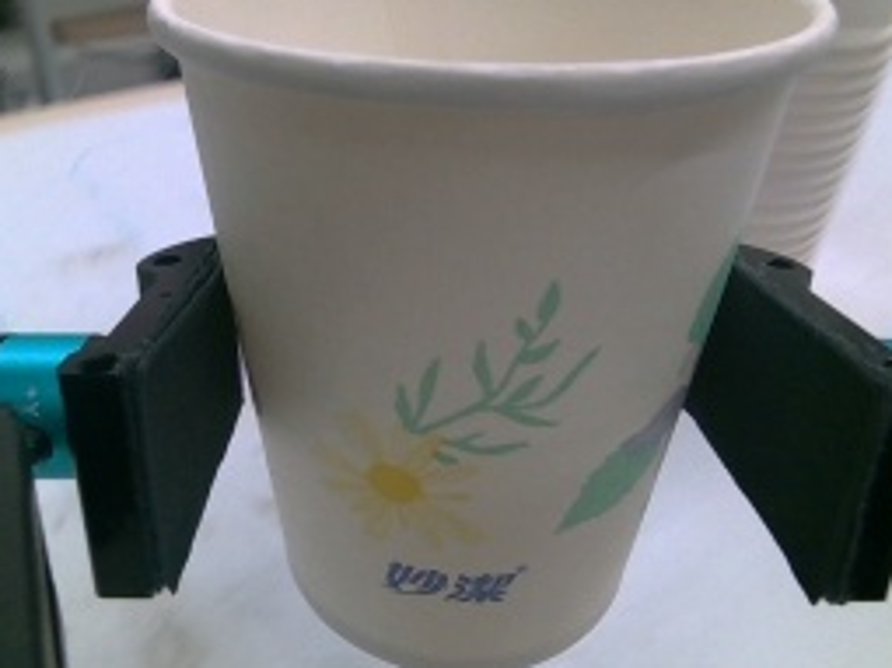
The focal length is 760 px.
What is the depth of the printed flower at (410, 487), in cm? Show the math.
Physical size ≈ 1.5 cm
Opposite edges: (325, 467), (461, 499)
Size in pixels = √((461 - 325)² + (499 - 467)²) = 140 px
Depth = focal length × physical size / size in pixels = 760 × 1.5 / 140 = 8.1 cm
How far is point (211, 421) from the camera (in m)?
0.09
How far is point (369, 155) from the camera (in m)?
0.06
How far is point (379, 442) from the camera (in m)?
0.08
